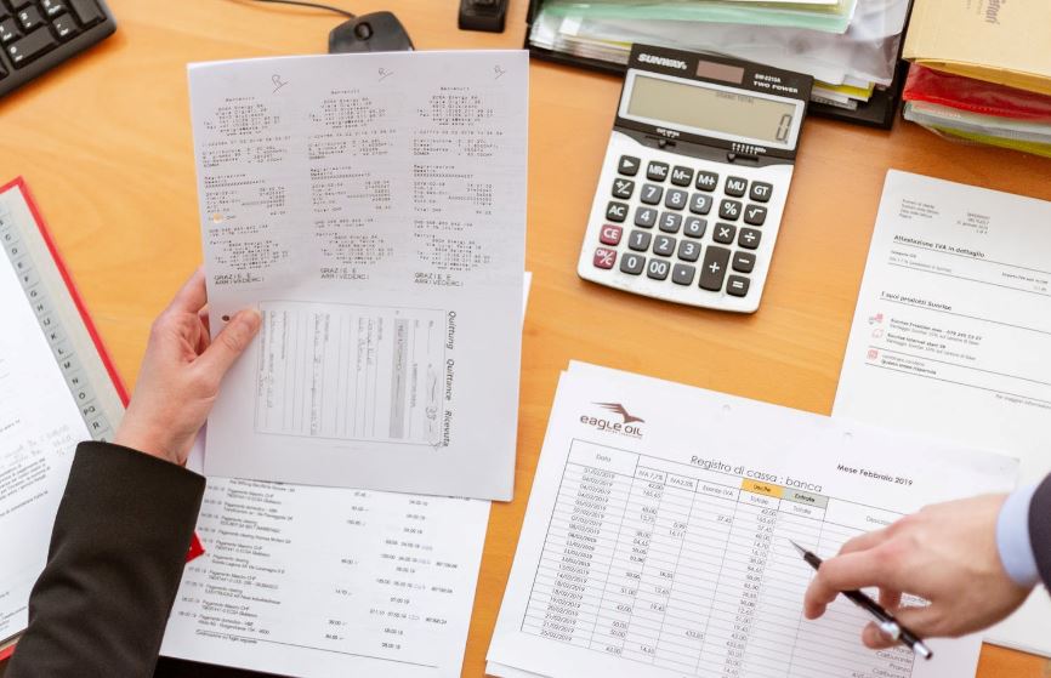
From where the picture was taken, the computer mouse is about 116.6 cm away.
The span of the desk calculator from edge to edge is 13.7 cm.
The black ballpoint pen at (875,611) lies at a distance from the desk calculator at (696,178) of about 33.9 cm.
